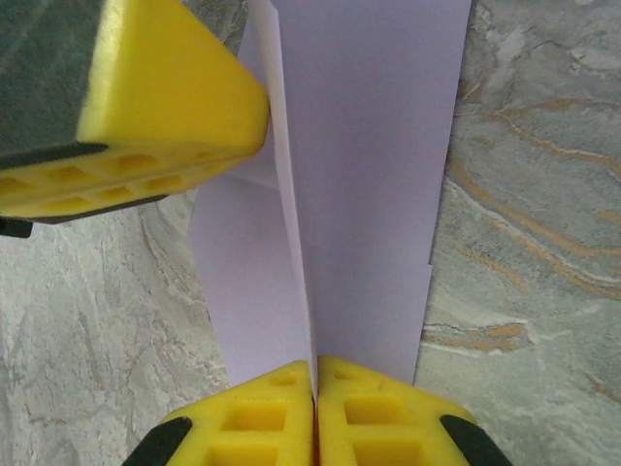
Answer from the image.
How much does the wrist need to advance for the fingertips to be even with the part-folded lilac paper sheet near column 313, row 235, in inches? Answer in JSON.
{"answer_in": 1.3}
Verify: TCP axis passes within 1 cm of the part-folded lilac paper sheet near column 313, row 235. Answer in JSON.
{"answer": false}
